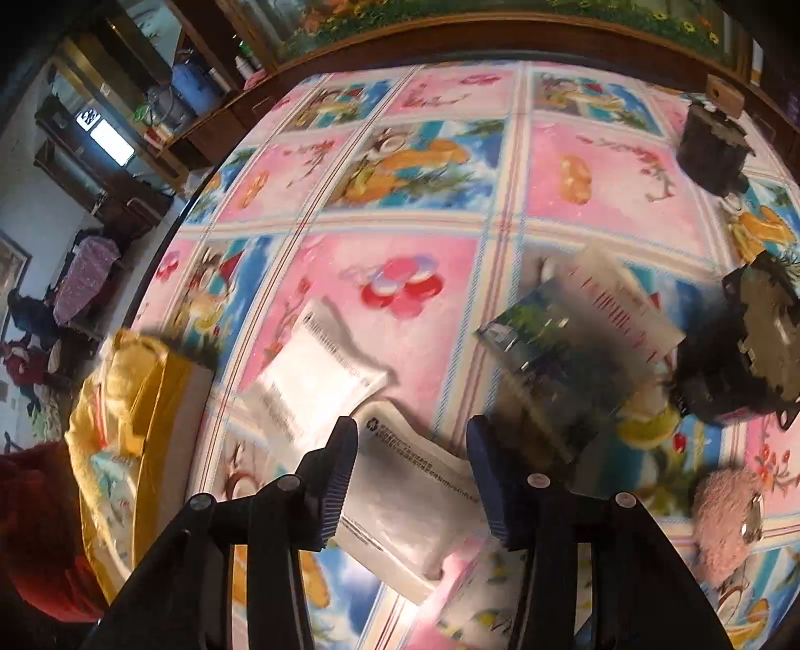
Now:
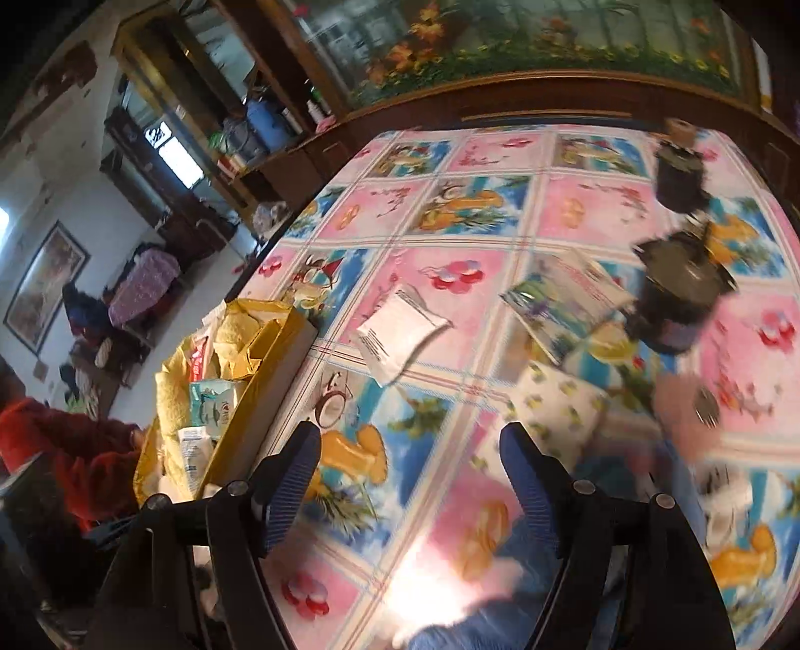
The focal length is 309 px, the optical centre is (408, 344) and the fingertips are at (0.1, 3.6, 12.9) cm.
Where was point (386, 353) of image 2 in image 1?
[298, 428]
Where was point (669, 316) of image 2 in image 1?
[748, 405]
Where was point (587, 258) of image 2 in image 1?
[612, 261]
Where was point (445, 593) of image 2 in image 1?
out of view
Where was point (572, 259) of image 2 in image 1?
[592, 263]
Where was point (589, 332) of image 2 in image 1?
[620, 403]
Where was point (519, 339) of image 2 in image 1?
[508, 416]
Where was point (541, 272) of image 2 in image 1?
[543, 288]
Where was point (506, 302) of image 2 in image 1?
[485, 343]
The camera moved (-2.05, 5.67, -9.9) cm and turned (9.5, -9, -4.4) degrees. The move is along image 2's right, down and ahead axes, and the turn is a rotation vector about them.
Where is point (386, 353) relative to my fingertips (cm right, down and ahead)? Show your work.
In image 1: (298, 428)
Lens distortion: small
Without the rotation = (298, 428) rotated by (-9.5, 9, 4.4) degrees = (338, 474)
Parallax in y = 474 - 353 = 121 px
Pixels from centre = 474 - 344 = 130 px
Depth = (focal length * move down - pixels from centre * move ahead) / parallax = (309 * 5.67 - 130 * (-9.9)) / 121 = (1752.03 - (-1287)) / 121 = 3039.03 / 121 = 25.1 cm
Right of the camera = (x - centre x) * depth / focal length = (386 - 408) * 25.1 / 309 = -1.8 cm
Down from the camera = (y - centre y) * depth / focal length = (353 - 344) * 25.1 / 309 = 0.7 cm
From the fingertips = (right, down, depth) - fingertips = (-1.8, 0.7, 25.1) - (0.1, 3.6, 12.9) = (-1.9, -2.9, 12.2) cm
If I closed now, would that point be between the fingertips? no
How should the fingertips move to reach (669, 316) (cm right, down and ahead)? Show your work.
In image 1: (748, 405)
Lens distortion: too large to triangulate
Estimated depth: about 13.2 cm
Right of the camera: about 15.4 cm
Down from the camera: about -1.6 cm
From the fingertips = (right, down, depth) - fingertips = (15.4, -1.6, 13.2) - (0.1, 3.6, 12.9) = (15.3, -5.2, 0.3) cm
If I closed now, would that point be between the fingertips? no
